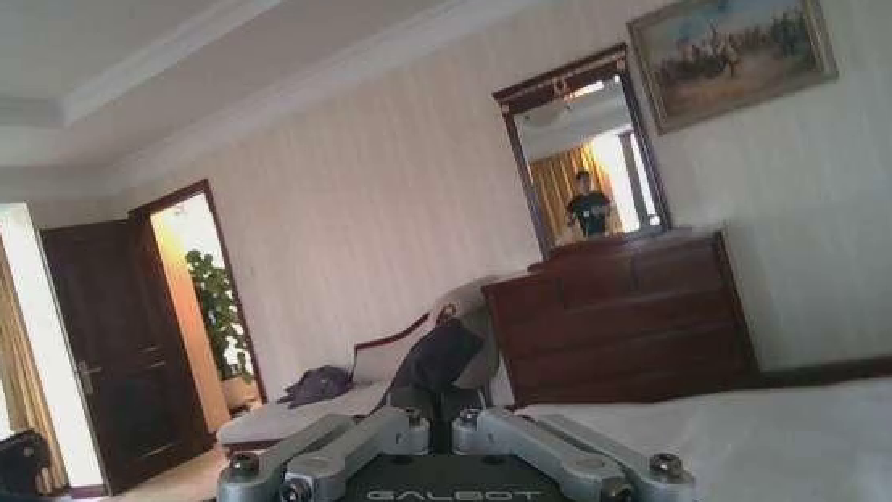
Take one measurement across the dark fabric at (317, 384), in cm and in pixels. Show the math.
Physical size: about 46.0 cm
Edges: (285, 393), (349, 377)
Apparent size = sqrt((349 - 285)^2 + (393 - 377)^2) = 66 px
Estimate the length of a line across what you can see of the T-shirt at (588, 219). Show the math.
Physical size: about 22.8 cm
Edges: (588, 193), (588, 235)
Apparent size = 235 - 193 = 42 px
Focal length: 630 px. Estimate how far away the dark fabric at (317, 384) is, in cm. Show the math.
Distance = focal length * physical size / apparent size = 630 * 46.0 / 66 = 439.1 cm
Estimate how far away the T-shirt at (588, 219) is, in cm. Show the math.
Distance = focal length * physical size / apparent size = 630 * 22.8 / 42 = 342.0 cm
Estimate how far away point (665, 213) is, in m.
3.22
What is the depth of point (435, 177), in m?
3.87
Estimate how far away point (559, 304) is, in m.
3.12
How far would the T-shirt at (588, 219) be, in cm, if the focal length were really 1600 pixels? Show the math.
Distance = focal length * physical size / apparent size = 1600 * 22.8 / 42 = 868.6 cm
